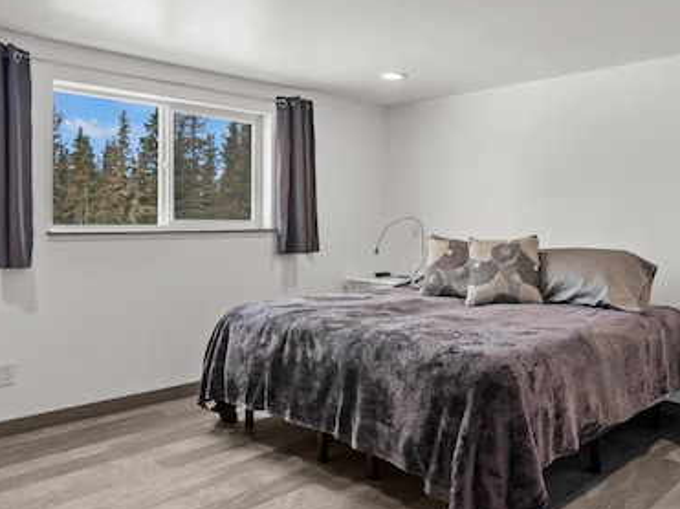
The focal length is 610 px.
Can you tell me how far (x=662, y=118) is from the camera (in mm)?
3604

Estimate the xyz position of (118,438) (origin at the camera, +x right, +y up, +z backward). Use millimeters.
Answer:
(-1178, -982, -3450)

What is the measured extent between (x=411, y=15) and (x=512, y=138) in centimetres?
179

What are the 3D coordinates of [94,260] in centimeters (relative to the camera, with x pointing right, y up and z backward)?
(-146, -3, -381)

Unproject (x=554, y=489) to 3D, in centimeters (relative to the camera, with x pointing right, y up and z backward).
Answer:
(94, -103, -265)

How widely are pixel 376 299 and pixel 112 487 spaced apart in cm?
167

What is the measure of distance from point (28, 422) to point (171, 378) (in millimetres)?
858

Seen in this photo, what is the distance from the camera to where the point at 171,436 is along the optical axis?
347cm

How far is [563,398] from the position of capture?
2349 millimetres

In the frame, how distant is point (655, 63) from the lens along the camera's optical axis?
3.61m

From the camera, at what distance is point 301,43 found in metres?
3.47

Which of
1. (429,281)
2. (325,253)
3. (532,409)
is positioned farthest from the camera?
(325,253)

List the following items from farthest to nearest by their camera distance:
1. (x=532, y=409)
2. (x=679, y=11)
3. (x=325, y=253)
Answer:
(x=325, y=253) > (x=679, y=11) > (x=532, y=409)

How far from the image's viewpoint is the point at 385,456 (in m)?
2.53

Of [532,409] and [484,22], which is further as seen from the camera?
[484,22]

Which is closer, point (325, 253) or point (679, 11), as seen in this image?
point (679, 11)

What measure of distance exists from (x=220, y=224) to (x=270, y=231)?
37cm

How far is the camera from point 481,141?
4.63 m

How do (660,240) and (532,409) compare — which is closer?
(532,409)

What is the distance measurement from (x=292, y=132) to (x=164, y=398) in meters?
2.07

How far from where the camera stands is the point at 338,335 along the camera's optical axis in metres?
2.86

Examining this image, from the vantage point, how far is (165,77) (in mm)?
4040

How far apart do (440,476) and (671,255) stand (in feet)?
7.49
